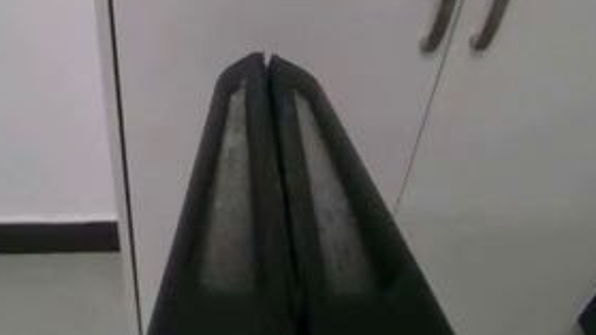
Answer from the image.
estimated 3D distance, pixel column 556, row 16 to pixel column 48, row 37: 587 mm.
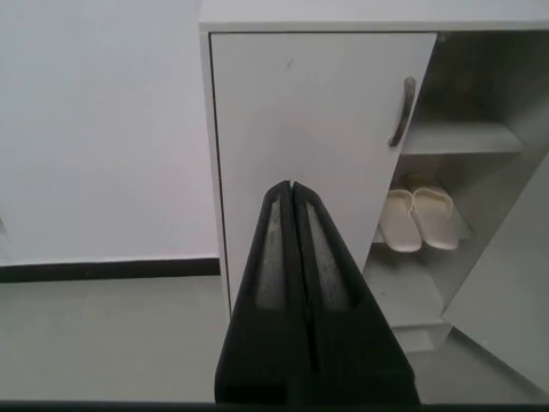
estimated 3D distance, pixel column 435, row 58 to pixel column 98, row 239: 928 mm.
